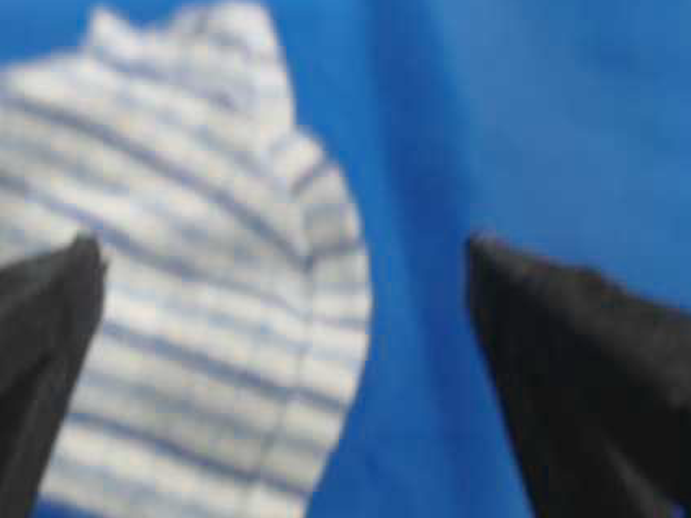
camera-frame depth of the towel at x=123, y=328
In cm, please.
The towel at x=123, y=328 sits 32.1 cm from the camera.
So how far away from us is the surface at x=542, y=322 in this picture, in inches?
The surface at x=542, y=322 has a depth from the camera of 5.0 in.
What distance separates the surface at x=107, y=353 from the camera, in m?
The distance between the lens and the surface at x=107, y=353 is 0.318 m.
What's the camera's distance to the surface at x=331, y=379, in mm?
Seen from the camera, the surface at x=331, y=379 lies at a depth of 326 mm.
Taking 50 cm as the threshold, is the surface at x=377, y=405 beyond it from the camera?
no
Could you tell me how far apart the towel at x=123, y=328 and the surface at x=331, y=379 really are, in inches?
Going straight from the towel at x=123, y=328 to the surface at x=331, y=379 covers 2.6 in.
